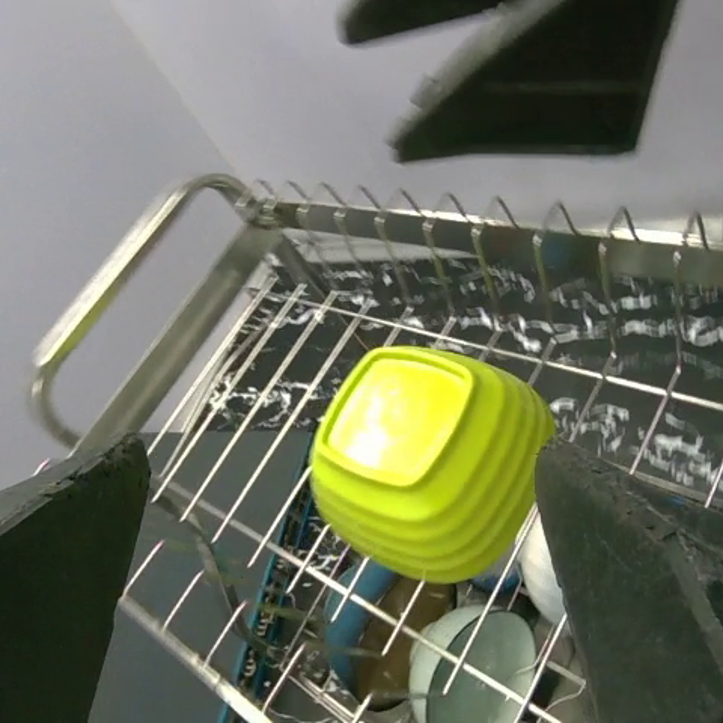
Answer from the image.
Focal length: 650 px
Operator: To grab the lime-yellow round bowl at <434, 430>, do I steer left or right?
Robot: right
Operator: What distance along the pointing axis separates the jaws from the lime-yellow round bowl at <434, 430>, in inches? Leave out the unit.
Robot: 2.6
